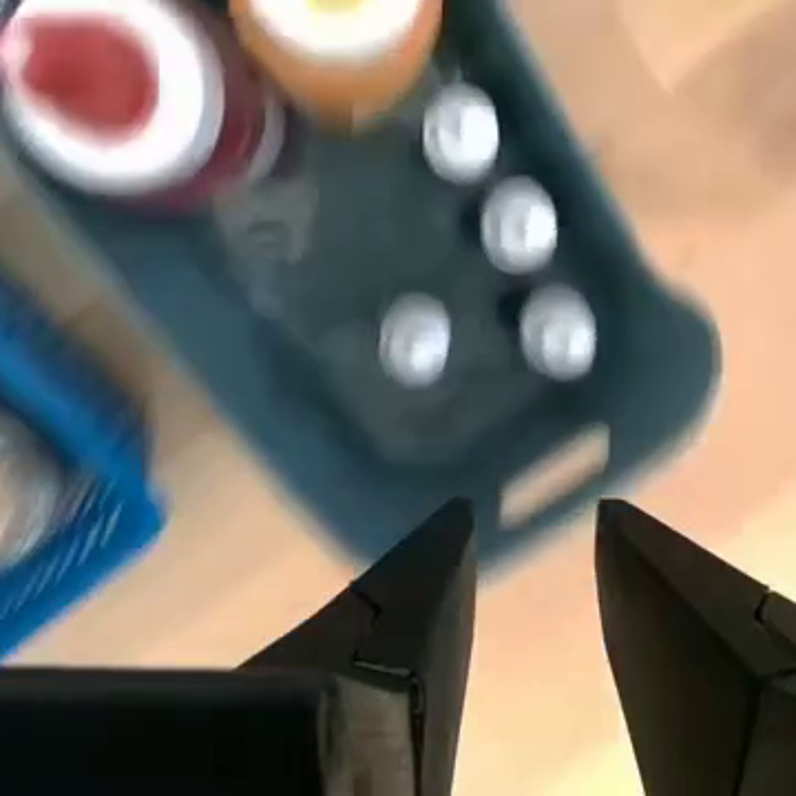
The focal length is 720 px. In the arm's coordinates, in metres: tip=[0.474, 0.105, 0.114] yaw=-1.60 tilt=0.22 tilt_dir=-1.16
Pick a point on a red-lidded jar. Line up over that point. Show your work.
Red-lidded jar: pixel (142, 111)
Going straight down, the gripper lands at: (428, 375)
Gap right in the picture ≈ -0.053 m
Gap up in the picture ≈ 0.061 m
Picture right, in the arm's axes = (cos(yaw), sin(yaw)) = (cos(-1.60), sin(-1.60)) = (-0.029, -1.000)
Picture up, in the arm's axes = (-sin(yaw), cos(yaw)) = (1.000, -0.029)
Move = gap right × picture right + gap up × picture up = -0.053 × (-0.029, -1.000) + 0.061 × (1.000, -0.029) = (0.063, 0.051) m
Target = tip + move = (0.474, 0.105) + (0.063, 0.051) = (0.537, 0.156) m
Distance to move = √(0.063² + 0.051²) = 0.081 m
Lined up before the move (within 0.02 m)? 0.081 ≥ 0.02, so no
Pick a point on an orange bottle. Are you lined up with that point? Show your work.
Orange bottle: pixel (339, 51)
Going straight down, the gripper lands at: (428, 375)
Gap right in the picture ≈ -0.026 m
Gap up in the picture ≈ 0.070 m
Picture right, in the arm's axes = (cos(yaw), sin(yaw)) = (cos(-1.60), sin(-1.60)) = (-0.029, -1.000)
Picture up, in the arm's axes = (-sin(yaw), cos(yaw)) = (1.000, -0.029)
Move = gap right × picture right + gap up × picture up = -0.026 × (-0.029, -1.000) + 0.070 × (1.000, -0.029) = (0.071, 0.024) m
Target = tip + move = (0.474, 0.105) + (0.071, 0.024) = (0.545, 0.129) m
Distance to move = √(0.071² + 0.024²) = 0.075 m
Lined up (within 0.02 m)? 0.075 ≥ 0.02, so no
